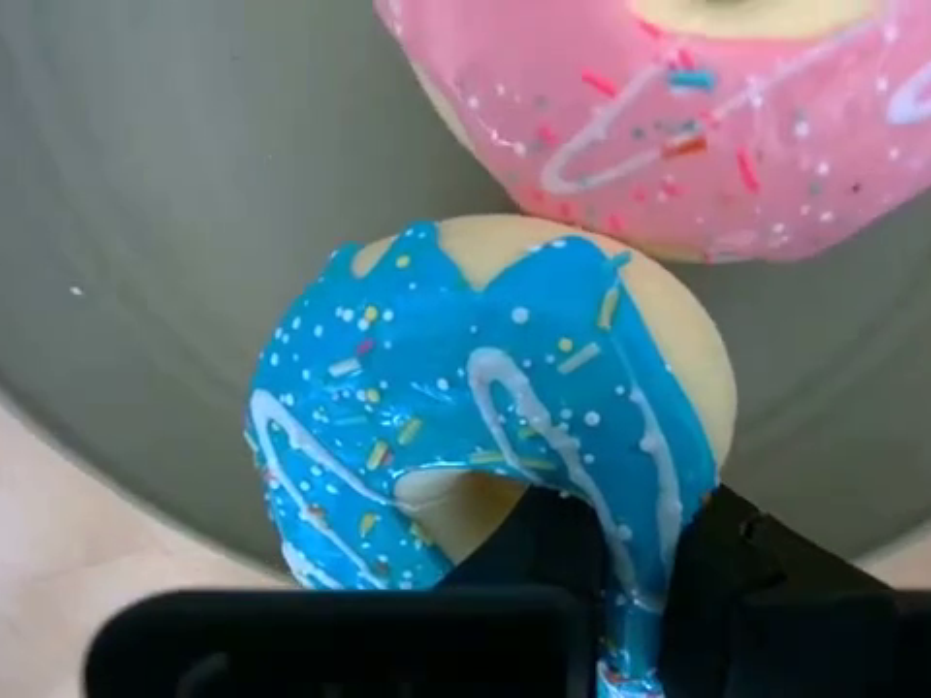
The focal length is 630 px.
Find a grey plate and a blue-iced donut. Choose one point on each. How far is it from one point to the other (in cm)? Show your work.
Grey plate: pixel (177, 138), depth ≈ 10.6 cm
Blue-iced donut: pixel (441, 369), depth ≈ 7.7 cm
Offset across the image ≈ 6.3 cm
Depth offset = 10.6 − 7.7 = 2.9 cm
Total distance = √(offset across the image² + depth offset²) = √(6.3² + 2.9²) = 6.9 cm
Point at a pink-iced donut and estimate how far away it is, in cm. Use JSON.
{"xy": [720, 148], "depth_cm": 7.4}
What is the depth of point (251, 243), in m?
0.114
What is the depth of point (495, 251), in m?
0.077
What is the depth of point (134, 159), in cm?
10.8
